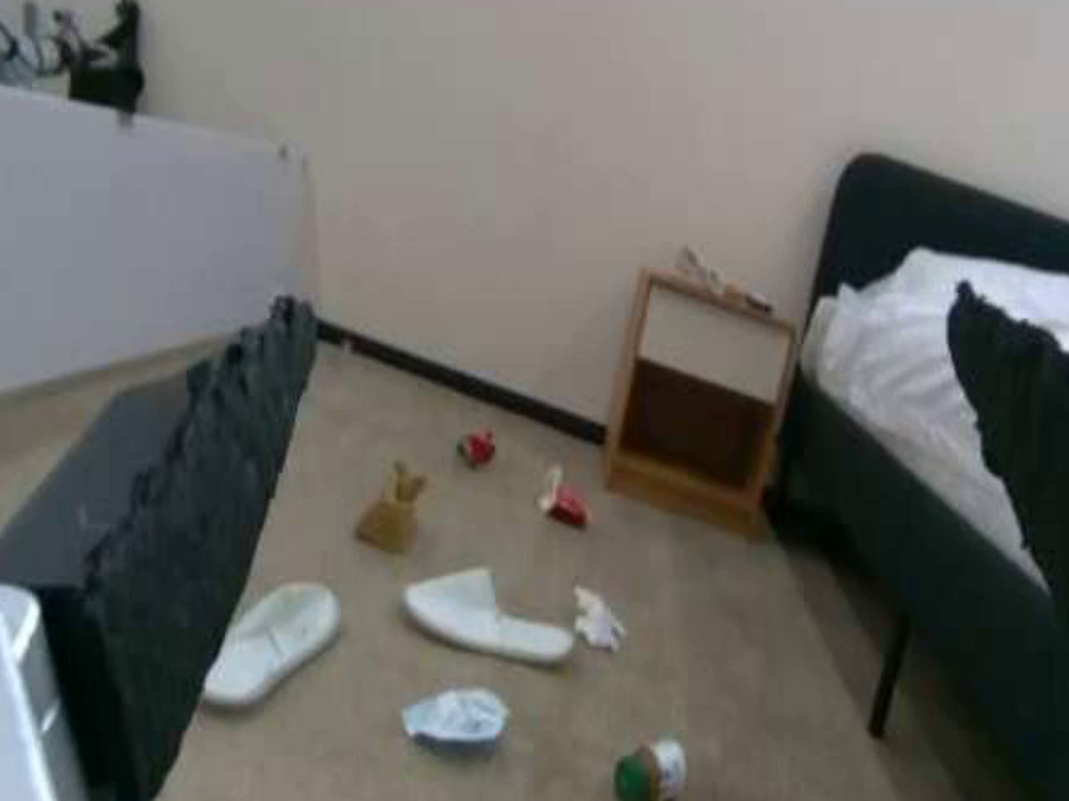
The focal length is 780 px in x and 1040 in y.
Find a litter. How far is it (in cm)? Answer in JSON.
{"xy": [452, 719], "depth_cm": 97.4}
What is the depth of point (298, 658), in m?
1.00
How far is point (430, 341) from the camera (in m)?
2.43
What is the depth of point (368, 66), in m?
2.37
